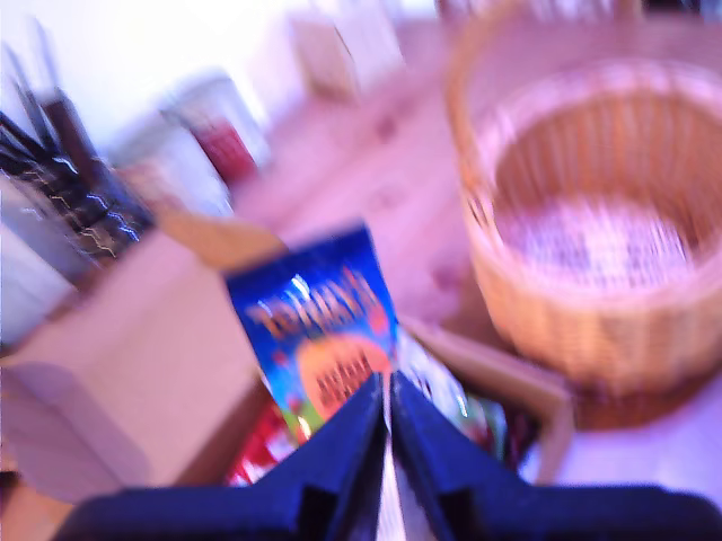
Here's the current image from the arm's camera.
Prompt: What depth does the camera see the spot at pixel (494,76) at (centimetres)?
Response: 66.9

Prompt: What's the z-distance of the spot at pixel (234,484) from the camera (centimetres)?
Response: 34.9

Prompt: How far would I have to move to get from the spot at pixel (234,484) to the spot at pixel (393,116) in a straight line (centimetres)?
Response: 50.4

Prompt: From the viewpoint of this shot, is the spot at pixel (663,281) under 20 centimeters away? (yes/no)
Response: No

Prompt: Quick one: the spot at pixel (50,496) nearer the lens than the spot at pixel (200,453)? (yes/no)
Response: Yes

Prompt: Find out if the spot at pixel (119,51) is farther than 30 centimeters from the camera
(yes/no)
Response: Yes

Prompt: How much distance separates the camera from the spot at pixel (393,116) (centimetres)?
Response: 68.4

